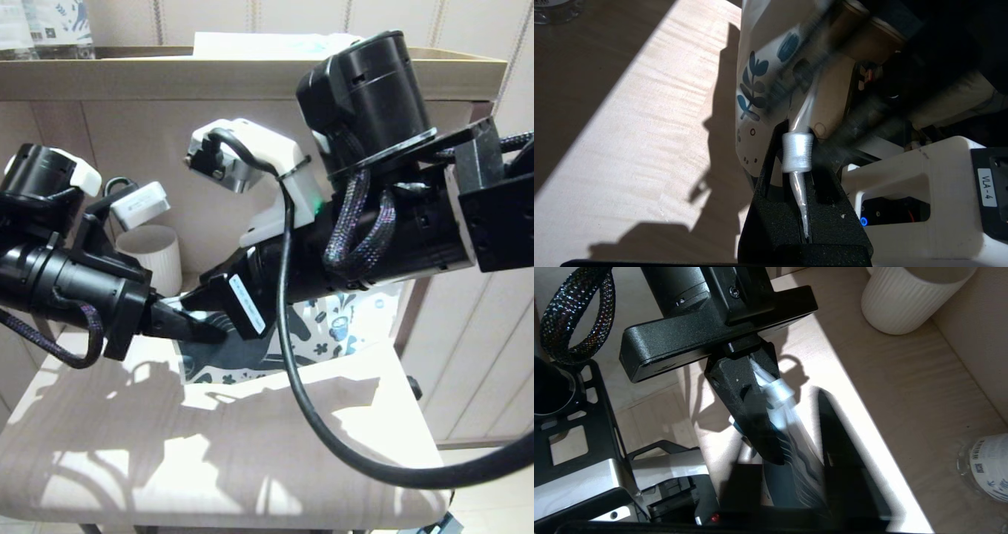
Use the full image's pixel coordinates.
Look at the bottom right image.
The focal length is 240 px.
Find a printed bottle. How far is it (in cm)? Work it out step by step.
Position in the image: (985, 467)
Edges: (982, 437), (982, 493)
Size in pixels = 493 - 437 = 56 px
Physical size ≈ 5.9 cm
Depth = focal length × physical size / size in pixels = 240 × 5.9 / 56 = 25.3 cm
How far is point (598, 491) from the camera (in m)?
0.395
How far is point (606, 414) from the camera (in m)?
0.449
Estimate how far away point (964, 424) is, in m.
0.285
